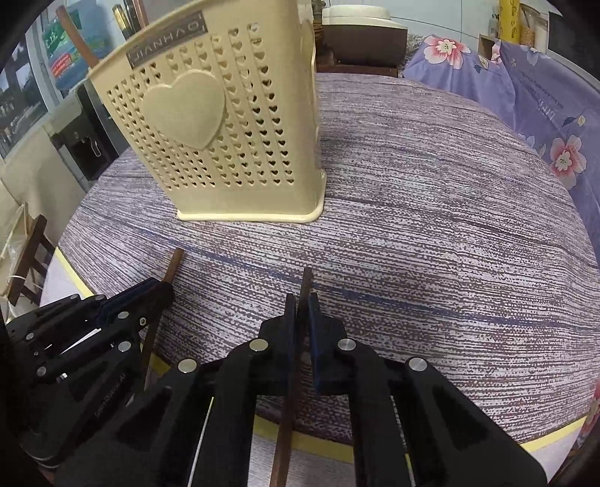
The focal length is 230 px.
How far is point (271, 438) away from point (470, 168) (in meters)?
0.277

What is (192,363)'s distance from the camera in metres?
0.065

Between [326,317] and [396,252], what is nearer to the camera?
[326,317]

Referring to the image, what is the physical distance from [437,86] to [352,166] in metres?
0.509

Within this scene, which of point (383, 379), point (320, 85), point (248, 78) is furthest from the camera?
point (320, 85)

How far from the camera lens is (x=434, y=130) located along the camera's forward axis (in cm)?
22.5

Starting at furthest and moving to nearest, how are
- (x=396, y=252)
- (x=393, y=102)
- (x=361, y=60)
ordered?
(x=361, y=60), (x=393, y=102), (x=396, y=252)

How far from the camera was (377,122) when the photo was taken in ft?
0.804

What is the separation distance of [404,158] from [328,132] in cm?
9.2

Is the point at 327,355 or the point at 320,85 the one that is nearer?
the point at 327,355

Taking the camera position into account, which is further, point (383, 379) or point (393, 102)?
point (393, 102)

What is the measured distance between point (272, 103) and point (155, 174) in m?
0.113

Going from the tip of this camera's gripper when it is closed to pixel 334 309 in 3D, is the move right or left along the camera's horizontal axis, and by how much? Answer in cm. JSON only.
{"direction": "right", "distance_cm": 1.8}

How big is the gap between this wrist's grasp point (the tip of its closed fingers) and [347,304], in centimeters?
2.6

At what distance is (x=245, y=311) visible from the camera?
13.5 cm

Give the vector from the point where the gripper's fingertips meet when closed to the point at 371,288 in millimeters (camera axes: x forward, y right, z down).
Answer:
(4, 42, -8)

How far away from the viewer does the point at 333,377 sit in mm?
66

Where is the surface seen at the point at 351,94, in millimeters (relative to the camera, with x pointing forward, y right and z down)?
(308, 80, -233)

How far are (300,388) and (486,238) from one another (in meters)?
0.167

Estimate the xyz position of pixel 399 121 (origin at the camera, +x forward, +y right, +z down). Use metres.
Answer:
(0.243, 0.125, -0.150)

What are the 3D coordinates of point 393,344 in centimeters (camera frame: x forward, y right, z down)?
(11.1, 5.1, 5.7)

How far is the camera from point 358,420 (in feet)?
0.150

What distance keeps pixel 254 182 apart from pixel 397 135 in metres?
0.178

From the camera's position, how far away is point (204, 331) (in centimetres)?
13.0

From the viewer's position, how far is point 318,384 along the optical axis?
64 mm

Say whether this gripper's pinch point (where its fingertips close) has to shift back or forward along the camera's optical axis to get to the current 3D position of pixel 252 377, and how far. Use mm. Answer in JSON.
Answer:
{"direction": "back", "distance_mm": 64}

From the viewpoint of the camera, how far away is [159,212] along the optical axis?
0.204m
